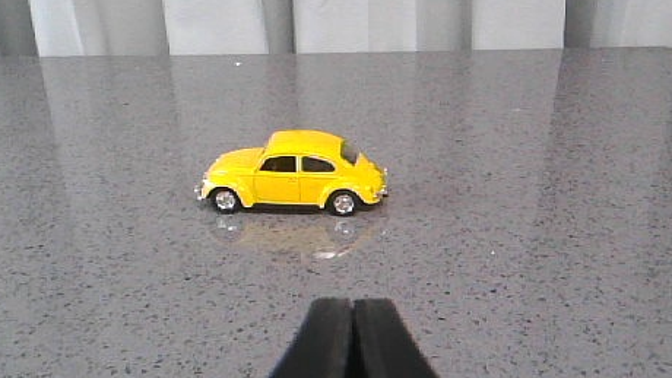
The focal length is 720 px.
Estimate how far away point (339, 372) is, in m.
0.090
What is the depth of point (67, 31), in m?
0.733
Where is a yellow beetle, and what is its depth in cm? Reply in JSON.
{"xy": [308, 168], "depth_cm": 40.3}
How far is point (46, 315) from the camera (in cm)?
32.5
